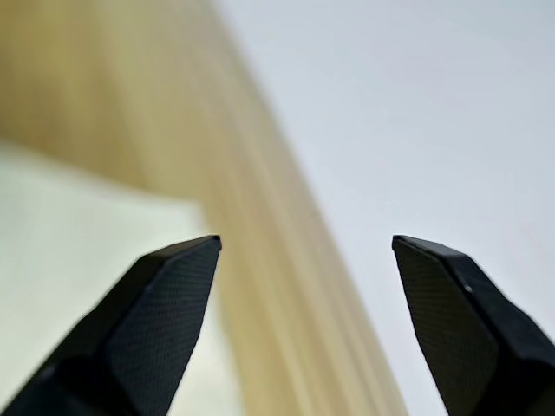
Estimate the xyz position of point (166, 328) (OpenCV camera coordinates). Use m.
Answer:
(-0.029, 0.026, 0.065)

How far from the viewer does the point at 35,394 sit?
0.044 m

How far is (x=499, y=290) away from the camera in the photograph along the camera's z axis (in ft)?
0.202

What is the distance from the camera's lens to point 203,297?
3.43 inches

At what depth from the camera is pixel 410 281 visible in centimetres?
8.5

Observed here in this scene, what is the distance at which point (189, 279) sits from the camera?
0.076 metres

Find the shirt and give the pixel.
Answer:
(68, 269)

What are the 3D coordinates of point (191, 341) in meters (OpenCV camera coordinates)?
(-0.027, 0.036, 0.079)

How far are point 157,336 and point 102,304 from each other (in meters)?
0.014

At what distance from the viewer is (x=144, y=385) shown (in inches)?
2.32

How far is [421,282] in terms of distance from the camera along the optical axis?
0.075m

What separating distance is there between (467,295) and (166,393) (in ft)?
0.248

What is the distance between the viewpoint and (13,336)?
0.152 meters
